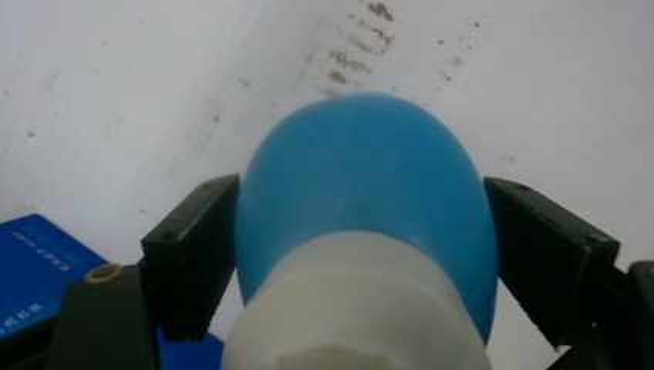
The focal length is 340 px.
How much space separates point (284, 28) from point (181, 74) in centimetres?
7.7

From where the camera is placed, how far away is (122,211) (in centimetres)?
25.3

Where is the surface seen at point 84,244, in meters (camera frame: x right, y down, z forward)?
(-0.193, 0.048, 0.265)

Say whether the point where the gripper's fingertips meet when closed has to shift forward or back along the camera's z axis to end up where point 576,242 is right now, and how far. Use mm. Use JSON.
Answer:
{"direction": "back", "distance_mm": 43}

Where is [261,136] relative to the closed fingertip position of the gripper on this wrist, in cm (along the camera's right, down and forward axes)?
(-5.4, -3.9, 11.2)

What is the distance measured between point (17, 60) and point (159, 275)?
270mm

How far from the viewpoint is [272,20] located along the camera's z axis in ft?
0.678

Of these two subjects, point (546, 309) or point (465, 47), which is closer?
point (546, 309)

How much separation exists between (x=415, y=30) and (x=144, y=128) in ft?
0.632

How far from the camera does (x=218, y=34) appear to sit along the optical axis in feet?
0.700

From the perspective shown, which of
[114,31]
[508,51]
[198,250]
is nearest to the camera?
[198,250]

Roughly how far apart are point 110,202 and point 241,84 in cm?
13.9

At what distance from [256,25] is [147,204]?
0.496 feet

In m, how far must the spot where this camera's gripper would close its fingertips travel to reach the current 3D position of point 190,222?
0.055

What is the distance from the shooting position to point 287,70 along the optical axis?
0.212 meters

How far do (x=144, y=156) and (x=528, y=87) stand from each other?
25.6cm

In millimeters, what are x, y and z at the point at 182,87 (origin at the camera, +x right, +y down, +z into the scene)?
(-96, -66, 224)

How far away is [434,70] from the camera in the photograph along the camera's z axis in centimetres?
20.0

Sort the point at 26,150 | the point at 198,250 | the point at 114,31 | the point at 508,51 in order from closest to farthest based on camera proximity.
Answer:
1. the point at 198,250
2. the point at 508,51
3. the point at 114,31
4. the point at 26,150

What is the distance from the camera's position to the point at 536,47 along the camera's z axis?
18.9cm

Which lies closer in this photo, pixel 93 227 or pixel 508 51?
pixel 508 51

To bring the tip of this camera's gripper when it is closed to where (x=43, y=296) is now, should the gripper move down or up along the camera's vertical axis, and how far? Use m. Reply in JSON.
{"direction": "down", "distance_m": 0.066}

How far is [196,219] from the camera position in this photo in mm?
78

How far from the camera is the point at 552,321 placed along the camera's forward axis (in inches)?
2.96

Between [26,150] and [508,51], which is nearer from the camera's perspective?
[508,51]

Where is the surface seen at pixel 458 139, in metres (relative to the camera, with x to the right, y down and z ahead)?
(0.083, -0.028, 0.207)

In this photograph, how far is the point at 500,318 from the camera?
229 mm
